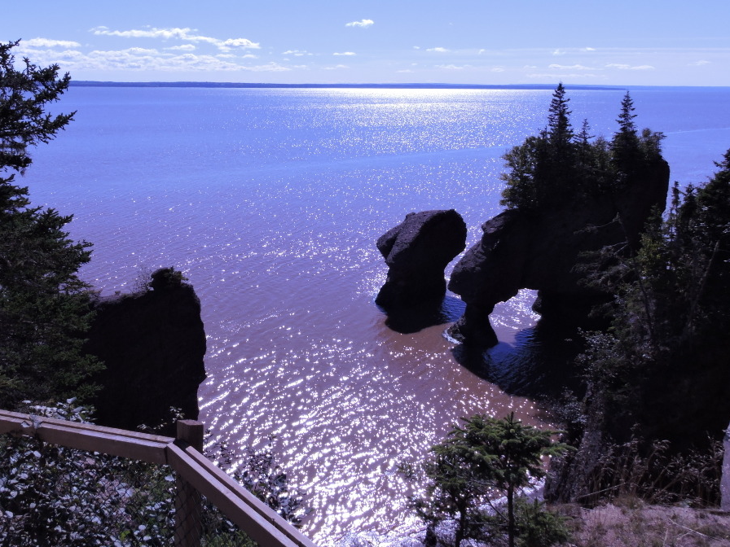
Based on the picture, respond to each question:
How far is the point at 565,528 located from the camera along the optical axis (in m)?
8.64

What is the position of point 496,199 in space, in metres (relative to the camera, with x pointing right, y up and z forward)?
(10.90, 6.11, 53.28)

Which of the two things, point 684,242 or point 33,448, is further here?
point 684,242

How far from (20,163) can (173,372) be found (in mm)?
7547

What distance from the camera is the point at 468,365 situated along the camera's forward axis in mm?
25573

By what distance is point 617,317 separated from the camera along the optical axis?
17.8m

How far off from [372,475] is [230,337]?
11.3m

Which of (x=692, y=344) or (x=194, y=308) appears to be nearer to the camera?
(x=692, y=344)

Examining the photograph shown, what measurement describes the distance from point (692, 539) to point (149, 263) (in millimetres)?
32015

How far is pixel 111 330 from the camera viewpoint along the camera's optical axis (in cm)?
1801

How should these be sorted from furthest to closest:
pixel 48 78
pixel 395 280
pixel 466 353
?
pixel 395 280
pixel 466 353
pixel 48 78

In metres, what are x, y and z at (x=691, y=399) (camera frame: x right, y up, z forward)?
(7.60, -2.93, 15.00)

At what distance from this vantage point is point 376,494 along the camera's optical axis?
54.9 ft

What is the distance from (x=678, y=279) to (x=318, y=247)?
2628cm

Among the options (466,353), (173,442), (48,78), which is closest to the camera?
(173,442)

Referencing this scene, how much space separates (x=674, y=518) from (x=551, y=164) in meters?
21.0

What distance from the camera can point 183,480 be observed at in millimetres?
4067

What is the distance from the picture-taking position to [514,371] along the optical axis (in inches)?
995

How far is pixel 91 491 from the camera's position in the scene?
4956 mm

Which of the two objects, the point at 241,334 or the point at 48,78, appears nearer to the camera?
the point at 48,78

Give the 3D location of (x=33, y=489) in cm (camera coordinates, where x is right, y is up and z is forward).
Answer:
(-250, -163, 484)

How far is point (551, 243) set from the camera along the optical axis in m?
27.5

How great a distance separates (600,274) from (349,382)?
10354 mm
